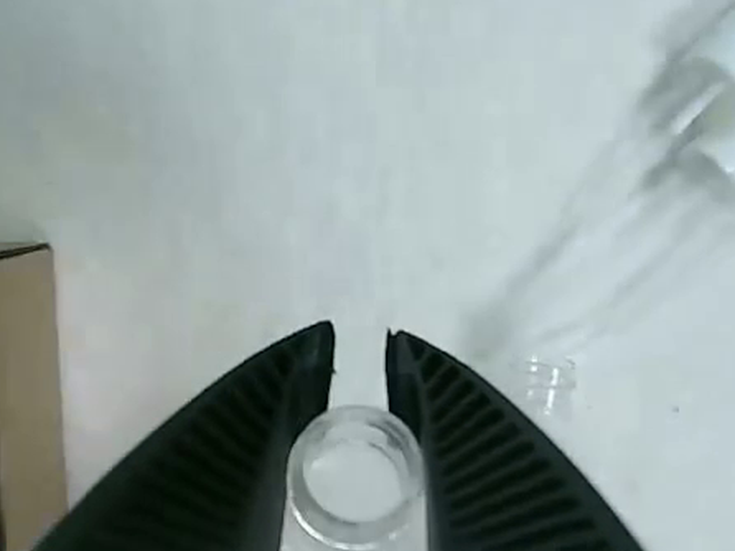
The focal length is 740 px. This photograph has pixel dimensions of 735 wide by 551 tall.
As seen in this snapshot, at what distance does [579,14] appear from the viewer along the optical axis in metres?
0.213

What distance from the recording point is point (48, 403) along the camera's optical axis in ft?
0.714

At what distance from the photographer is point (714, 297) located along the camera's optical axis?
22.6 centimetres

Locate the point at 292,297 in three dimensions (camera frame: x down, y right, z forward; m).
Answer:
(0.007, -0.022, 0.223)

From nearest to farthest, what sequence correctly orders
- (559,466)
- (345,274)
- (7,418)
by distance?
(559,466) → (7,418) → (345,274)

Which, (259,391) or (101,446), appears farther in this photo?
(101,446)

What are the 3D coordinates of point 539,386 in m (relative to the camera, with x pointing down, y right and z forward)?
(0.035, 0.053, 0.229)

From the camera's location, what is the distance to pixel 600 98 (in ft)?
0.710

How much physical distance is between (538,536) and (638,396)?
0.512ft

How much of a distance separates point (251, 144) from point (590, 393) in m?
0.128

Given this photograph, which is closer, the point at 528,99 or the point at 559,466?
the point at 559,466

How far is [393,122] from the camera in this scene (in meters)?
0.216

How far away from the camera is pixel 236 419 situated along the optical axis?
0.363 ft

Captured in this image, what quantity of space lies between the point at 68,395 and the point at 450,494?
164 millimetres

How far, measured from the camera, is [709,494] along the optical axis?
235mm

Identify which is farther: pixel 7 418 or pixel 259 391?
pixel 7 418

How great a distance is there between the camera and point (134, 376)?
22.6 cm

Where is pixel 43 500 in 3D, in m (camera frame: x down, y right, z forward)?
(0.063, -0.091, 0.213)

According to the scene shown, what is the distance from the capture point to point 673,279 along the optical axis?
225 millimetres

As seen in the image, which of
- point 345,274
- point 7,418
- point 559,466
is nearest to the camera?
point 559,466

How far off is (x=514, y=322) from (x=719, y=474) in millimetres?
83

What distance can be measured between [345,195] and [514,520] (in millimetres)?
141

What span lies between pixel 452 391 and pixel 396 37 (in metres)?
0.128
